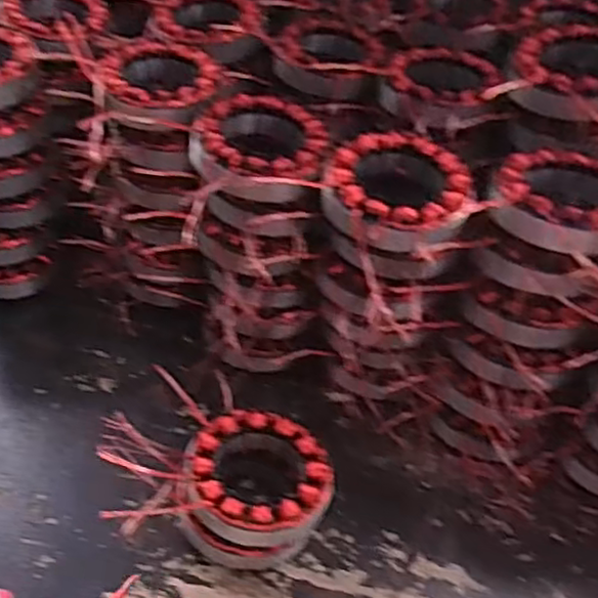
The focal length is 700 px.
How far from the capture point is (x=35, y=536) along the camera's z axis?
42.9cm

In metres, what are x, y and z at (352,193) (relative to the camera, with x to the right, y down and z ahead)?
(0.029, -0.061, 0.433)

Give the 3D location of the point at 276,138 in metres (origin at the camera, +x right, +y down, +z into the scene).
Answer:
(-0.018, -0.105, 0.487)

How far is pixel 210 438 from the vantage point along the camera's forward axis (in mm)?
433

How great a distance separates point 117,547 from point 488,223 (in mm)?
309

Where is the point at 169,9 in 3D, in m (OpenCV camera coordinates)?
(-0.106, -0.228, 0.576)

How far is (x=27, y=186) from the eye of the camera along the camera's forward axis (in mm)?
524

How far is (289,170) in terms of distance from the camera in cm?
44.8

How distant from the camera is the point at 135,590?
40.7cm

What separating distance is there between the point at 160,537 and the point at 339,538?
0.387 feet

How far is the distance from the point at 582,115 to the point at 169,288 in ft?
1.007

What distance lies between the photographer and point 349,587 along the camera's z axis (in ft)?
1.437

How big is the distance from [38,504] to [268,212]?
0.247 meters

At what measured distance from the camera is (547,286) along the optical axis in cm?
44.9

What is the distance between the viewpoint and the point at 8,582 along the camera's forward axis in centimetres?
40.2

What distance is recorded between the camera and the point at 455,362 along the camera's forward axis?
0.491 m

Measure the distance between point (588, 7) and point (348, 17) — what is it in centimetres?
20.7

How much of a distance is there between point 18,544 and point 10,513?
0.024 m
